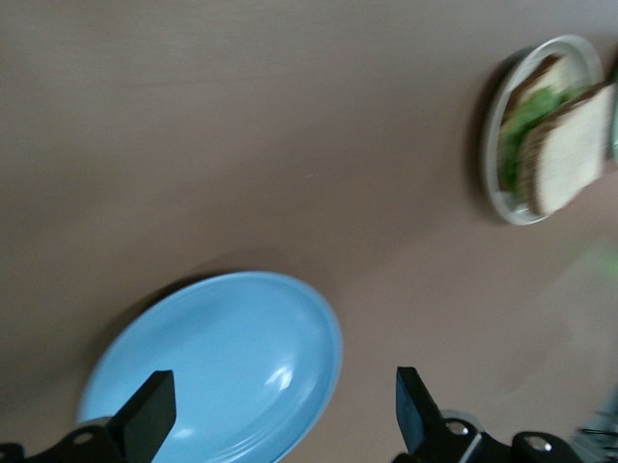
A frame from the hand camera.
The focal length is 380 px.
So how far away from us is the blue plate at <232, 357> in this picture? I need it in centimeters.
It's roughly 30.4 centimeters from the lens.
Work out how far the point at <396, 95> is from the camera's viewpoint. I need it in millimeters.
It's 322 millimeters away.
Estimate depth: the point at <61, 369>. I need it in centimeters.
The point at <61, 369> sits about 24.7 centimeters away.
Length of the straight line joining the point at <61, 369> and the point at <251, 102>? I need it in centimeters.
They're about 22.2 centimeters apart.
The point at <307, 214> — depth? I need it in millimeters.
Approximately 310 millimeters.
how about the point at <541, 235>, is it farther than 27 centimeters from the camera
Yes.
